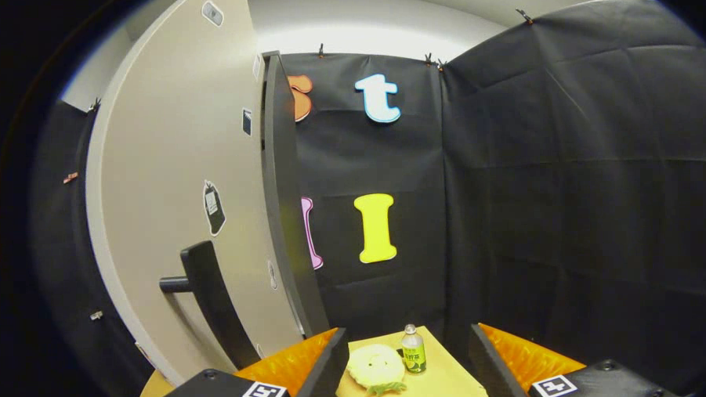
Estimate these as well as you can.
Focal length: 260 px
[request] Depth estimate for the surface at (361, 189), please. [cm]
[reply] 105.1 cm or so.
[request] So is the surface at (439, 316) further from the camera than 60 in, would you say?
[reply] Nope
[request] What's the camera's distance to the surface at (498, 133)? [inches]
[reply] Estimated at 31.0 in.
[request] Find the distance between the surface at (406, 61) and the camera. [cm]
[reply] Depth: 108.6 cm.
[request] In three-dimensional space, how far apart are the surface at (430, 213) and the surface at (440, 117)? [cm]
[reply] ~52.1 cm
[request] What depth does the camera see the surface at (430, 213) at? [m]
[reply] The surface at (430, 213) sits about 1.097 m away.
